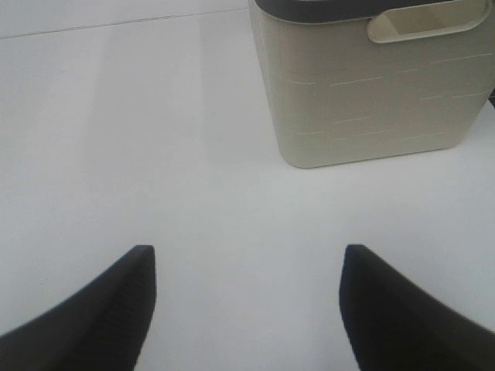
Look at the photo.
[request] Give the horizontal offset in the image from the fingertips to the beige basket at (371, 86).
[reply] Right by 114 mm
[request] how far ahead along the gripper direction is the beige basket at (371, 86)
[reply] Approx. 241 mm
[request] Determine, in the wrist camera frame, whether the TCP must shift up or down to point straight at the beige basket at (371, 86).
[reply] Up
